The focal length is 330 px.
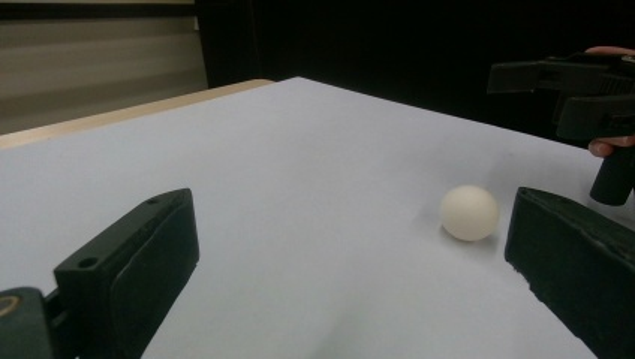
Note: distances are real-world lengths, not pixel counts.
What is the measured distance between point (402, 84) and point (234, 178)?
0.76 metres

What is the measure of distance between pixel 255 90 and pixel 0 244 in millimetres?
378

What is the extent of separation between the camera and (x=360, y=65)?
1.00 m

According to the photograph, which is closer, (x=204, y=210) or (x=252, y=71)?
(x=204, y=210)

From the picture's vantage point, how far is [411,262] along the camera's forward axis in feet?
0.72

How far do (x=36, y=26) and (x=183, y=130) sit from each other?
1.21 metres

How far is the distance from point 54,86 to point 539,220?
5.227 ft

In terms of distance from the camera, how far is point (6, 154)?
30.5 cm

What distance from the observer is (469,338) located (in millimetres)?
174

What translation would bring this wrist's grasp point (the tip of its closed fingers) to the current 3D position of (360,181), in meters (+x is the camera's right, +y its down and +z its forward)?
(0.030, -0.006, 0.192)

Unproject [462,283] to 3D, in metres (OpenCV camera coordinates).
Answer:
(0.092, 0.066, 0.207)

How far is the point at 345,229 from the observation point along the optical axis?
0.804 ft

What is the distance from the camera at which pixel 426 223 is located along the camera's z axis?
0.26m

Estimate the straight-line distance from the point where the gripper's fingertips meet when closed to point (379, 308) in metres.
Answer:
0.10

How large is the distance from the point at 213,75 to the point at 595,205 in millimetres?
1296

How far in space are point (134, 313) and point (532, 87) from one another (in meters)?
0.32

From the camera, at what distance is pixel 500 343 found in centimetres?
17.3

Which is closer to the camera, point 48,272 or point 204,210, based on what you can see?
point 48,272

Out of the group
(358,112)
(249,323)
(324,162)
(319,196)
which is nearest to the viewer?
(249,323)

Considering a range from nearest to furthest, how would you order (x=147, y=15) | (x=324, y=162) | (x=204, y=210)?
(x=204, y=210) → (x=324, y=162) → (x=147, y=15)

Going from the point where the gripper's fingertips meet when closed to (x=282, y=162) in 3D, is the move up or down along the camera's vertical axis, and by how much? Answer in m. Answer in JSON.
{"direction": "up", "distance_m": 0.025}

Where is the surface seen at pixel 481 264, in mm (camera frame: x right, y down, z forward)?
(113, 58, 223)

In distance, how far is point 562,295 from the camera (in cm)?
6.7

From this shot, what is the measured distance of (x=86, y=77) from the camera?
1287 mm

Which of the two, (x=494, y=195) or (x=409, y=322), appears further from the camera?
(x=494, y=195)

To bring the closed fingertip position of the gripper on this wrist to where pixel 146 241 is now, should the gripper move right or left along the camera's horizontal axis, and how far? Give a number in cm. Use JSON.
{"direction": "left", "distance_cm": 4.4}

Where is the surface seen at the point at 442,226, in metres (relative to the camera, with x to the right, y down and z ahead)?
(0.098, 0.037, 0.255)
